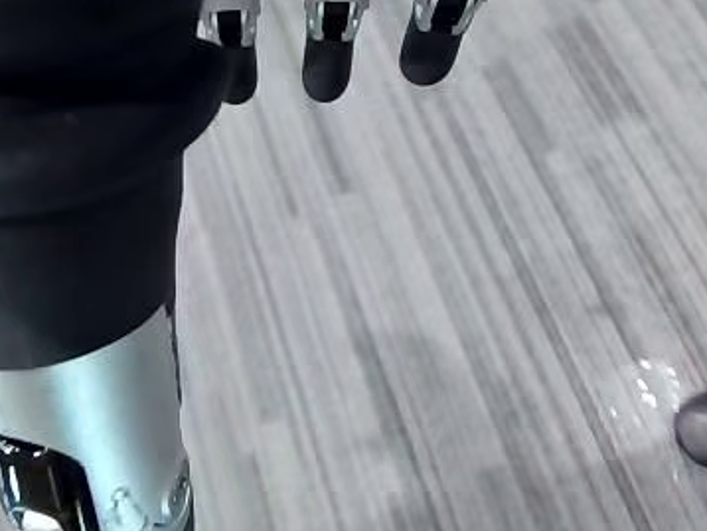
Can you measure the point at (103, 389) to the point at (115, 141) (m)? Around 0.034 meters.
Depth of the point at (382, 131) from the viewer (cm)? It's roughly 72.8 centimeters from the lens.
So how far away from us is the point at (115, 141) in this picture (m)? 0.048 meters.
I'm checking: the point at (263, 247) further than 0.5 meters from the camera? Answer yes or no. Yes
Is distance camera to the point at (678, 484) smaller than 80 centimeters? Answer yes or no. Yes
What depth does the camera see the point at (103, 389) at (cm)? Somewhere near 6.8 centimeters.
